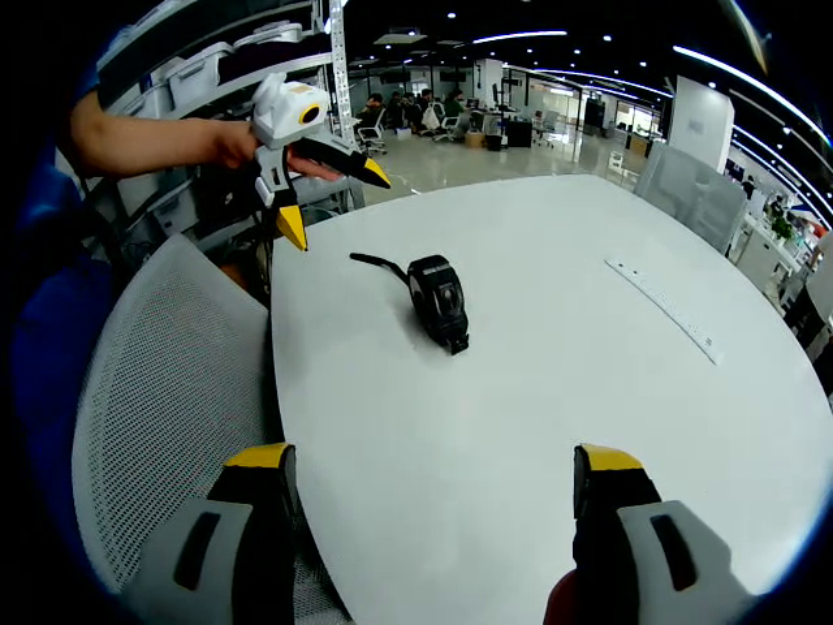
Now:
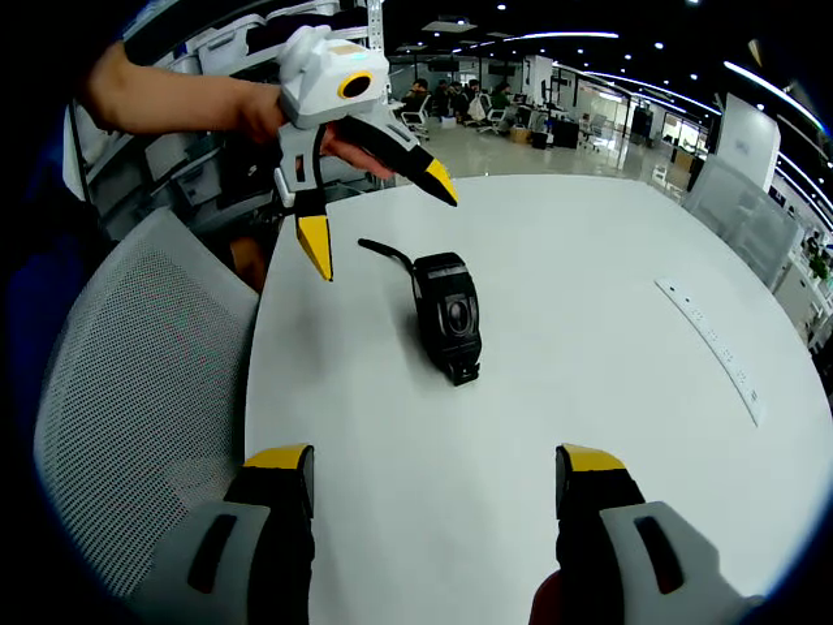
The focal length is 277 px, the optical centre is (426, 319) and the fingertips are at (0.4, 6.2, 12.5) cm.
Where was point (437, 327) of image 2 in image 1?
[435, 309]
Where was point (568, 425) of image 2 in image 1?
[551, 391]
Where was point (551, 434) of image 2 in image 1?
[539, 399]
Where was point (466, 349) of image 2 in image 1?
[457, 325]
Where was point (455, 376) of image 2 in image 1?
[452, 347]
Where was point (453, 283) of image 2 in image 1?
[443, 275]
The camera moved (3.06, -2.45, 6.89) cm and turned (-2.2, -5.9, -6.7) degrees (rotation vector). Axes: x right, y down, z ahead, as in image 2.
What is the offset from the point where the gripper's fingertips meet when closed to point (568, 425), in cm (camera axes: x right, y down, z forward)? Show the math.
In image 1: (551, 391)
Lens distortion: too large to triangulate
Estimated depth ≈ 20.4 cm
Right of the camera ≈ 12.2 cm
Down from the camera ≈ 9.1 cm
Offset = (right, down, depth) − fingertips = (12.2, 9.1, 20.4) − (0.4, 6.2, 12.5) = (11.8, 2.9, 7.9) cm
Would closing now pinch that exact spot? no
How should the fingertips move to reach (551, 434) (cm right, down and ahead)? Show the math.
In image 1: (539, 399)
Lens distortion: too large to triangulate
Estimated depth ≈ 20.0 cm
Right of the camera ≈ 10.4 cm
Down from the camera ≈ 9.6 cm
Offset = (right, down, depth) − fingertips = (10.4, 9.6, 20.0) − (0.4, 6.2, 12.5) = (10.0, 3.4, 7.5) cm
Would closing now pinch that exact spot? no
